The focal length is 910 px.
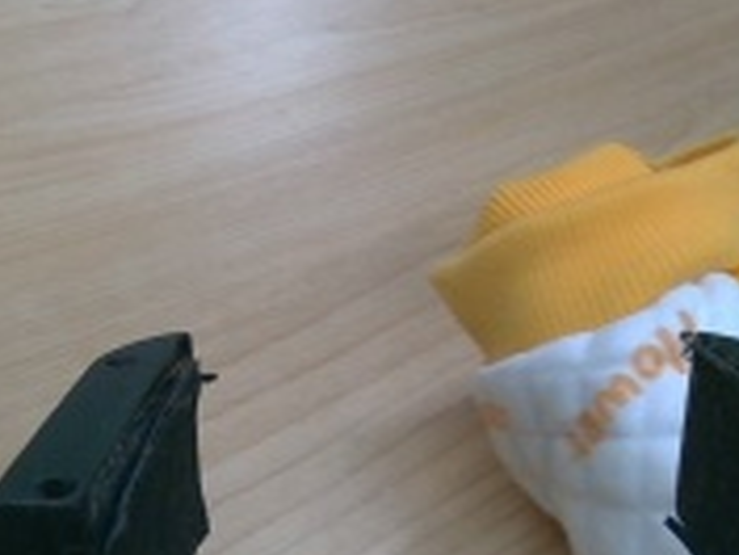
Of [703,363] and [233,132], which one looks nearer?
[703,363]

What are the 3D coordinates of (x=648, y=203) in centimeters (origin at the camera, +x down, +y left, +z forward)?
(-1.3, -5.0, 16.7)

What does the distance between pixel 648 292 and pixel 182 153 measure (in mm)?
146

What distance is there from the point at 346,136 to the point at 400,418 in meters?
0.098

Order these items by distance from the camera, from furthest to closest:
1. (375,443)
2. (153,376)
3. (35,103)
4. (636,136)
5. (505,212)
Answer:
(636,136) > (35,103) > (375,443) > (505,212) > (153,376)

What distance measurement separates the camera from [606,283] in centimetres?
16.4

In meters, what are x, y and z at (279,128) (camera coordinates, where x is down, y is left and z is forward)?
(-0.044, 0.027, 0.273)

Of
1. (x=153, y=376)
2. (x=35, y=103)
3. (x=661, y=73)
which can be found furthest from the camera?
(x=661, y=73)

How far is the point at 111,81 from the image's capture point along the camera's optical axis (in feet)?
0.903

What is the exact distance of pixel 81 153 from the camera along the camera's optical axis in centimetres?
25.4

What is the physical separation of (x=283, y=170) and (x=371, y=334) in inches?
2.41

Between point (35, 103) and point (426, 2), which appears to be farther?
point (426, 2)

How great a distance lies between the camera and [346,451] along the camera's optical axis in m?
0.205

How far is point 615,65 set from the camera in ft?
1.046

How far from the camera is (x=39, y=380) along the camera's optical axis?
0.205m

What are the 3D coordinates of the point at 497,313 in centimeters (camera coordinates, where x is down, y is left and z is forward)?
(0.7, -2.4, 17.0)

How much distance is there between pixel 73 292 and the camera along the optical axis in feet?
0.732

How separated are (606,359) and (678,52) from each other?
20.7 centimetres

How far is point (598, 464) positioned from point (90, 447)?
104mm

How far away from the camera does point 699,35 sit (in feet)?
1.109

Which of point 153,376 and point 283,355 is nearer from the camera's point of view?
point 153,376

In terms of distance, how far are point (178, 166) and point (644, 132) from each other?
5.80 inches

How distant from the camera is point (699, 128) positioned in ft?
0.992
